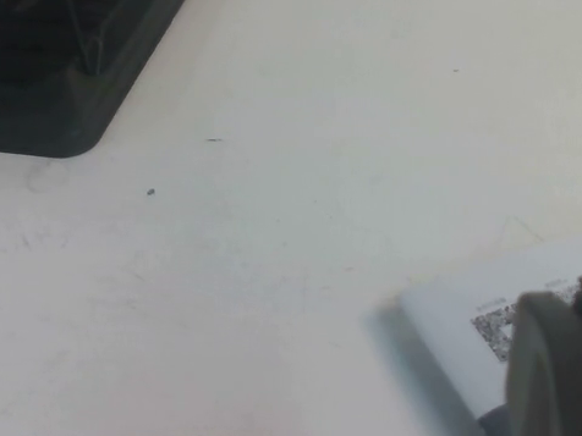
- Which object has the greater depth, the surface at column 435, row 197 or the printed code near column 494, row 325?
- The surface at column 435, row 197.
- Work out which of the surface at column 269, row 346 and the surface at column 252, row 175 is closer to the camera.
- The surface at column 269, row 346.
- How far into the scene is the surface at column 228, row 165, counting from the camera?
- 0.353 meters.
